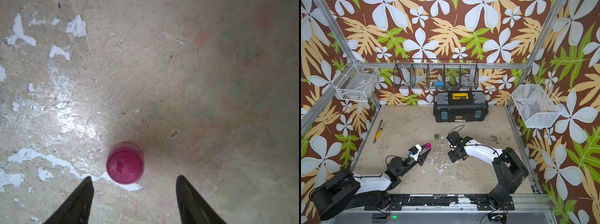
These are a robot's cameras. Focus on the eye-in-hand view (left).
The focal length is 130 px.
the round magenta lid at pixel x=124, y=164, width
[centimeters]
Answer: Approximately 3.3cm.
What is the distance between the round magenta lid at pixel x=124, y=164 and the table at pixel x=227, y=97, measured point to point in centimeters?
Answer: That's roughly 10.0cm.
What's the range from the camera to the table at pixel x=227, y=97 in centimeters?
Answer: The camera is 10.5cm from the table at pixel x=227, y=97.
